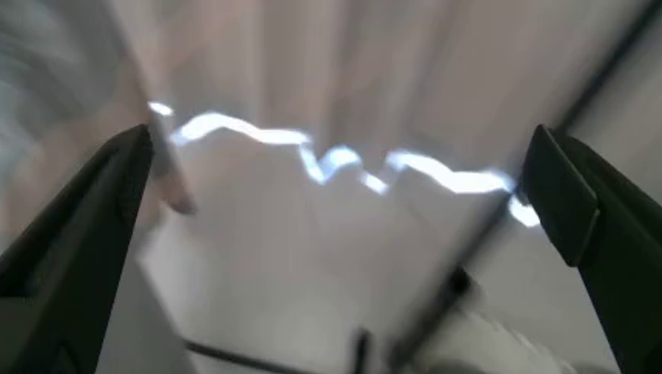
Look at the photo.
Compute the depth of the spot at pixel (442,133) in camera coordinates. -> ~132.4 cm
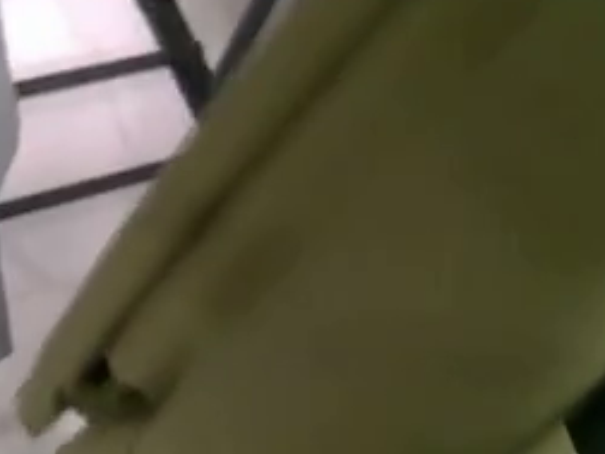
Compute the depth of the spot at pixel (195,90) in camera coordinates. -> ~95.4 cm
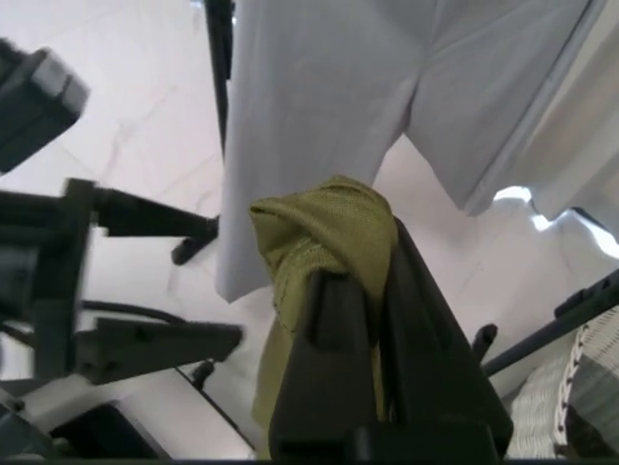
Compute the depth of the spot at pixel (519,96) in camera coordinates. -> ~56.4 cm
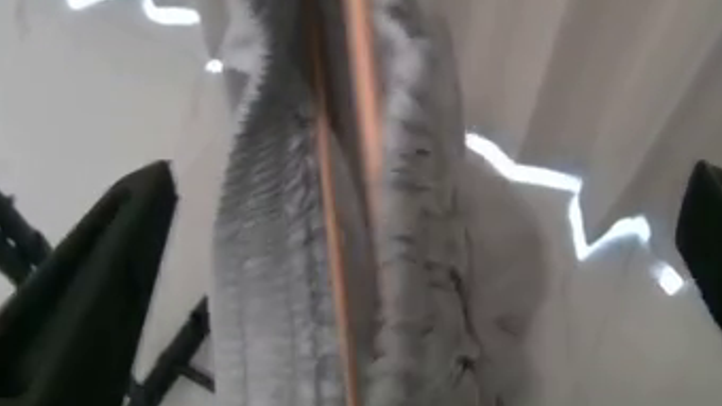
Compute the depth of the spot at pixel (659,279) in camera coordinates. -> ~120.4 cm
